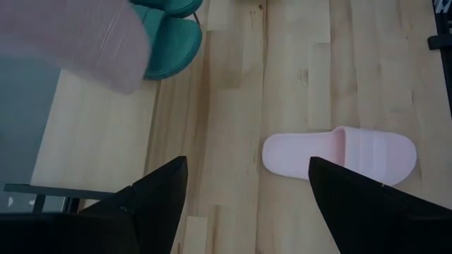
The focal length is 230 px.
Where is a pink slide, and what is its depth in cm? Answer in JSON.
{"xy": [376, 152], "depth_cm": 36.4}
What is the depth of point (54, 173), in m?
0.36
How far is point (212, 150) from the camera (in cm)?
46.9
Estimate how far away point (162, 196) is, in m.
0.08
